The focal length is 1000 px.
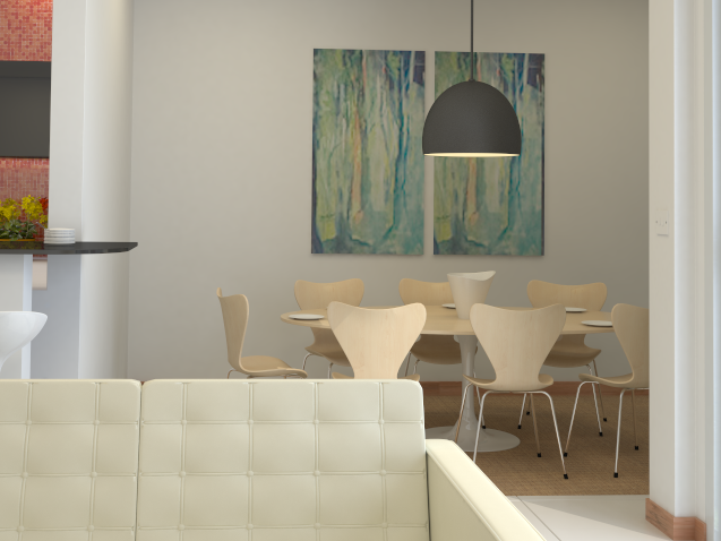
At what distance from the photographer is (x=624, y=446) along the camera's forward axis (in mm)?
6159

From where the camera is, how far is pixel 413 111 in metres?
7.36

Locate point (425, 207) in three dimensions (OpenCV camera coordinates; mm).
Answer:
(475, -466, 7439)

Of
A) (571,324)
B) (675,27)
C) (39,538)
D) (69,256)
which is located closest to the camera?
(39,538)

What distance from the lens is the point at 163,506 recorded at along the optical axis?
2.71m

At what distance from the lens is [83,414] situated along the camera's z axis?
8.98ft

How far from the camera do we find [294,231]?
7323mm

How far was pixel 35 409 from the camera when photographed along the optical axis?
272 centimetres

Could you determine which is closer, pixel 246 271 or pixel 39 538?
pixel 39 538

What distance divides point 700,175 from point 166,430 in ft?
8.79

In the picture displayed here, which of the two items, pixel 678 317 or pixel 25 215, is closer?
pixel 678 317

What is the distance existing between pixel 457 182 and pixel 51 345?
11.9 ft

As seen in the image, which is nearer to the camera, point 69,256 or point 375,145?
point 69,256

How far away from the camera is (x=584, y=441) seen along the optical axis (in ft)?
20.5

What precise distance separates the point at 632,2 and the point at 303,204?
2.91 metres

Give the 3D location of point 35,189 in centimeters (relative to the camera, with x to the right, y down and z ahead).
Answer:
(-233, -57, 705)

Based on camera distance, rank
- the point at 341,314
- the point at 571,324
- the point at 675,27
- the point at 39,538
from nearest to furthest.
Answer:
the point at 39,538, the point at 675,27, the point at 341,314, the point at 571,324

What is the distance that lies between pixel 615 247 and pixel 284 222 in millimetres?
2480

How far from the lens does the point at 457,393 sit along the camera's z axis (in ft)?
24.8

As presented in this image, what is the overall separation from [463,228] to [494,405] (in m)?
1.28

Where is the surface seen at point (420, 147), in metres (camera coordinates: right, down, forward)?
(0.44, -0.91, 7.38)

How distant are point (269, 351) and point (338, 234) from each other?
3.23 ft

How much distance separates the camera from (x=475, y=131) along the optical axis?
19.0ft
